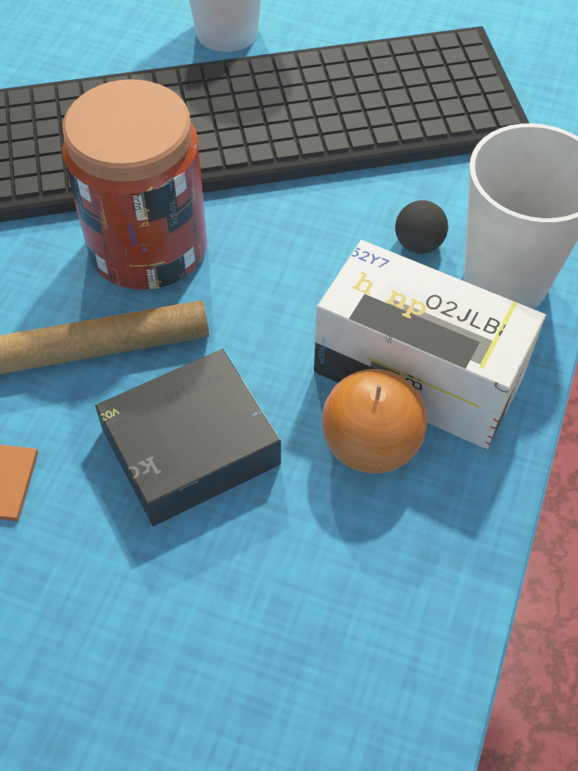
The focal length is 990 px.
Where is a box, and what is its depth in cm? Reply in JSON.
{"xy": [427, 338], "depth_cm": 57.6}
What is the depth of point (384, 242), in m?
0.708
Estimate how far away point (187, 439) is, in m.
0.584
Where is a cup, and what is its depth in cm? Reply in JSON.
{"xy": [527, 187], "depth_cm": 65.7}
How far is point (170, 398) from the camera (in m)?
0.599
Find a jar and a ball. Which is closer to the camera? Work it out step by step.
Jar: at (136, 183), depth ≈ 59.8 cm
Ball: at (421, 227), depth ≈ 67.4 cm
Depths: 59.8 < 67.4
Closer: jar
